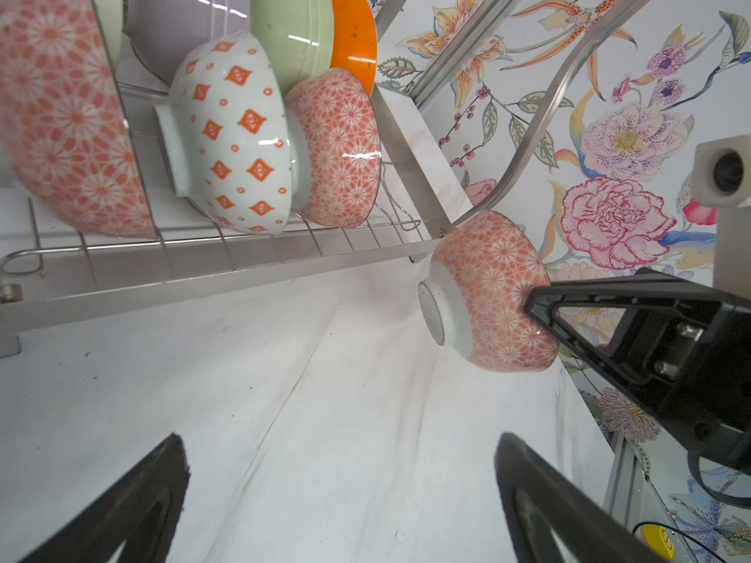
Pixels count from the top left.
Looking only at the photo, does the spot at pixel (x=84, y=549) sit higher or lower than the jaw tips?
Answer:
The spot at pixel (x=84, y=549) is lower in the photo.
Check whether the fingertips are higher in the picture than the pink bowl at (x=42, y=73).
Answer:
No.
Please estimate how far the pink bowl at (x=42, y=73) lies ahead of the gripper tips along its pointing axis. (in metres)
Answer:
Roughly 0.068 metres ahead of the tips.
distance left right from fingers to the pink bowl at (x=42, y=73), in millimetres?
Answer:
Roughly 104 millimetres left for the pink bowl at (x=42, y=73).
